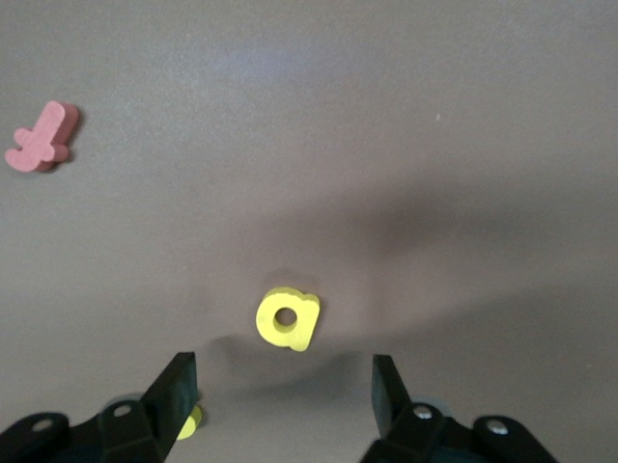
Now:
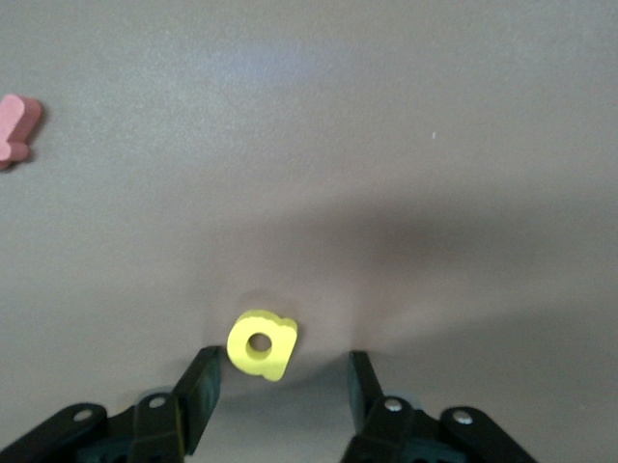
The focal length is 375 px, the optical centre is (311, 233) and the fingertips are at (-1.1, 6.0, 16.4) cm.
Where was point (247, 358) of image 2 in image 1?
[275, 331]
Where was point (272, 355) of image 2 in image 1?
[298, 327]
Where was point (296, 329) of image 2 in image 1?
[319, 303]
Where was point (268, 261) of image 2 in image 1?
[290, 242]
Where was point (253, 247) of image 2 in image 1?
[275, 229]
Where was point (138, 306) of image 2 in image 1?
[172, 289]
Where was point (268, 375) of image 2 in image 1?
[295, 346]
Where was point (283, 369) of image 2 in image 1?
[308, 340]
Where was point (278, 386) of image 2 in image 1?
[303, 358]
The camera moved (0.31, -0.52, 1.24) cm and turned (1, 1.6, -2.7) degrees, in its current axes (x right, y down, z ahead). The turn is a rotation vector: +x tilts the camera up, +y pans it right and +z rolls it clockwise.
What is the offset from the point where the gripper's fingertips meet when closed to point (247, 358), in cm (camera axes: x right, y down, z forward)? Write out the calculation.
Same point in image 1: (275, 331)
Lens distortion: small
With the camera's turn undone = (275, 331) rotated by (-1, -1.6, 2.7) degrees = (259, 336)
Disparity in y = 336 - 358 = -22 px
Pixels from centre = 336 - 233 = 103 px
Depth = (focal length × move down - pixels from centre × move ahead) / disparity = (375 × (-0.52) - 103 × 1.24) / (-22) = (-195 - 127.72) / (-22) = -322.72 / (-22) = 14.7 cm
Right of the camera = (x - centre x) × depth / focal length = (247 - 311) × 14.7 / 375 = -2.5 cm
Down from the camera = (y - centre y) × depth / focal length = (358 - 233) × 14.7 / 375 = 4.9 cm
Offset = (right, down, depth) - fingertips = (-2.5, 4.9, 14.7) - (-1.1, 6.0, 16.4) = (-1.4, -1.1, -1.7) cm
Between the fingers? maybe
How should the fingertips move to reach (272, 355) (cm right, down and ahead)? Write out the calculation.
Same point in image 1: (298, 327)
Lens distortion: small
With the camera's turn undone = (298, 327) rotated by (-1, -1.6, 2.7) degrees = (283, 333)
Disparity in y = 333 - 355 = -22 px
Pixels from centre = 333 - 233 = 100 px
Depth = (focal length × move down - pixels from centre × move ahead) / disparity = (375 × (-0.52) - 100 × 1.24) / (-22) = (-195 - 124) / (-22) = -319 / (-22) = 14.5 cm
Right of the camera = (x - centre x) × depth / focal length = (272 - 311) × 14.5 / 375 = -1.5 cm
Down from the camera = (y - centre y) × depth / focal length = (355 - 233) × 14.5 / 375 = 4.7 cm
Offset = (right, down, depth) - fingertips = (-1.5, 4.7, 14.5) - (-1.1, 6.0, 16.4) = (-0.4, -1.3, -1.9) cm
Between the fingers? maybe
